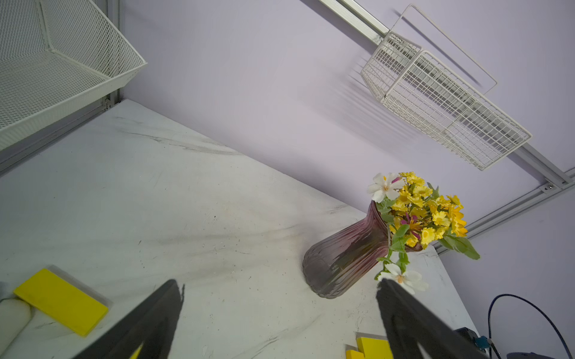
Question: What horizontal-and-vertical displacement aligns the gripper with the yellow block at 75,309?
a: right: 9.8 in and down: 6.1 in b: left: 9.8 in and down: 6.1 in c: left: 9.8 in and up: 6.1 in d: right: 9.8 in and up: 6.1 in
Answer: b

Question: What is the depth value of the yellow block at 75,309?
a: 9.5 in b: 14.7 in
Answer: a

